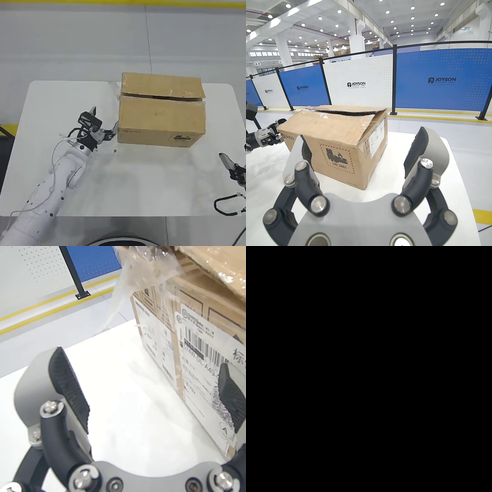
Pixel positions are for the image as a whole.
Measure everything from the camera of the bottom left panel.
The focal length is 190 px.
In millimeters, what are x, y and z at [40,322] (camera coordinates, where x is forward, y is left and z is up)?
(1811, 753, 427)

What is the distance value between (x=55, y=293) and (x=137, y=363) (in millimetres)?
1926

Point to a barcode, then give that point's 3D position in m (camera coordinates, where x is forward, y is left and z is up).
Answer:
[203,345], at (0.127, -0.057, 0.016)

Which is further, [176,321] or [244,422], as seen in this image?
[176,321]

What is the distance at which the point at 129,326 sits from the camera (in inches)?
14.42

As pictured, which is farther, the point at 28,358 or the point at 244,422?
the point at 28,358

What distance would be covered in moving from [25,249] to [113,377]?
184.4 cm

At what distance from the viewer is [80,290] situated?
1993 millimetres

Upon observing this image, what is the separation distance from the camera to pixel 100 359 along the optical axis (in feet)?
1.078

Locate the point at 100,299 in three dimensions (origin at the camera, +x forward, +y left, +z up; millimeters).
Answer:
(1877, 226, 693)

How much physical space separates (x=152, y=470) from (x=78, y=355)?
0.754 ft

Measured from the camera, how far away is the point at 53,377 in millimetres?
97

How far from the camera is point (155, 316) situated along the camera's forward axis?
192mm

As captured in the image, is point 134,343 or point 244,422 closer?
point 244,422

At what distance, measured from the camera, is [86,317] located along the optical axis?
168.2 cm

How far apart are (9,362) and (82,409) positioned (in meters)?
1.581

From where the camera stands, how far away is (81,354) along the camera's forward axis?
351 millimetres

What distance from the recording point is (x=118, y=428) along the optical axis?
0.769 feet
